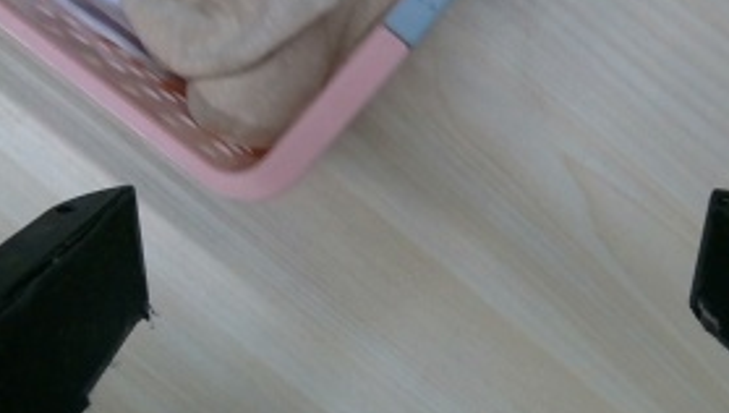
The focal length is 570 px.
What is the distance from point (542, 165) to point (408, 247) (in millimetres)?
67

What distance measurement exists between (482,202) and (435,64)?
2.45 inches

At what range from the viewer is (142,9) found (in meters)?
0.202

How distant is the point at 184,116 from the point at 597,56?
171 millimetres

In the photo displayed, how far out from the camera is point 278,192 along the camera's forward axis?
0.159m

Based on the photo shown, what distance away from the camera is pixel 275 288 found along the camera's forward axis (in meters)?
0.246

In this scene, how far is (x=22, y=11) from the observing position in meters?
0.163

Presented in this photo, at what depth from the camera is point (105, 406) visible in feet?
0.819

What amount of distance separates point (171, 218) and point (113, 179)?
29 mm

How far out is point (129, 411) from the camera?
25.0 cm

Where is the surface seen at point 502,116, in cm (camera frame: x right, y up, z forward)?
(5.9, 3.9, 24.0)

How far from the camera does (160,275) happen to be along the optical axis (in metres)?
0.245

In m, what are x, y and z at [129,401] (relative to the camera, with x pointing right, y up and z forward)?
(-0.101, -0.084, 0.250)

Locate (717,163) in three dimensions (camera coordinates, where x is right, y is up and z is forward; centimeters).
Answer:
(15.2, 1.9, 24.3)

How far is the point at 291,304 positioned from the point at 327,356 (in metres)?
0.028

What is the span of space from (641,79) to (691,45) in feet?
0.085

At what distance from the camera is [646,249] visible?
24.6 cm

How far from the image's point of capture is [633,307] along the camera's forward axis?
0.815ft
